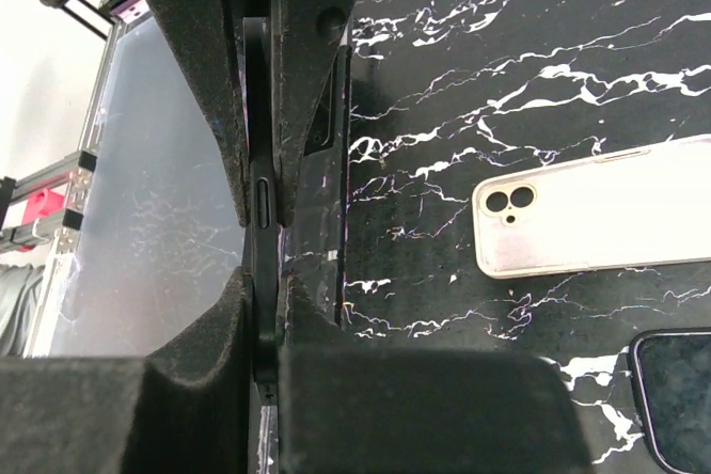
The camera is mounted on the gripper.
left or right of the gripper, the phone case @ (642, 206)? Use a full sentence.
Measured against the claw, the phone case @ (642, 206) lies right.
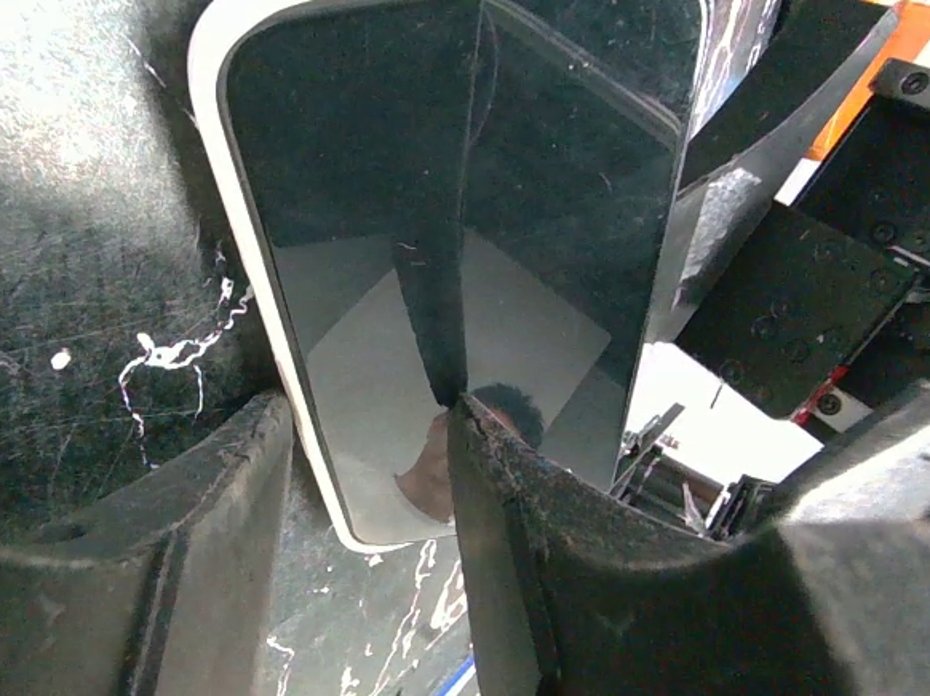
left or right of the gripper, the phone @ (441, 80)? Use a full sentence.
Measured against the claw, the phone @ (441, 80) lies right.
